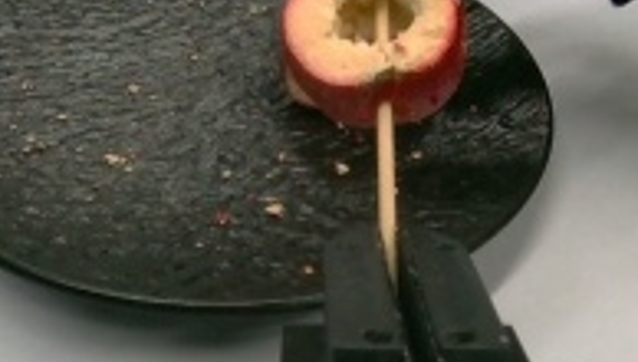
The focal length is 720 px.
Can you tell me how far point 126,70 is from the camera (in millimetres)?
253

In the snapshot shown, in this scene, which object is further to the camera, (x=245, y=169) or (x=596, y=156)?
(x=596, y=156)

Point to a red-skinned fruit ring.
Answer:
(376,31)

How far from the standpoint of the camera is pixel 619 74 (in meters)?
0.298

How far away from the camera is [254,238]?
192 mm

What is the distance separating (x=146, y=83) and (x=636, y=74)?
0.197 m

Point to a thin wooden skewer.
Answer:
[383, 182]

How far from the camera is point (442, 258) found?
0.313 feet

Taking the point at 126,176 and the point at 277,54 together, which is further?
the point at 277,54

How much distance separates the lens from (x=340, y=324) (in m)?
0.081

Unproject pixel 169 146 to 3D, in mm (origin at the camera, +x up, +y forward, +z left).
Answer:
(10, 225, 47)

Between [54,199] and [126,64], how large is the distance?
0.076m

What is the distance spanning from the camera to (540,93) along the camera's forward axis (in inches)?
9.48

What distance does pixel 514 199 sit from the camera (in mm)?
200

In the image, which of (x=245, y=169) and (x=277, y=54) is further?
(x=277, y=54)

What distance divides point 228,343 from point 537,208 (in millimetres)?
112

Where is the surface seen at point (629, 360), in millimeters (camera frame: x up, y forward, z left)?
(-48, 187, -83)

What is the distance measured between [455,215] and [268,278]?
0.057 meters

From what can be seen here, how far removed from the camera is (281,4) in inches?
11.58
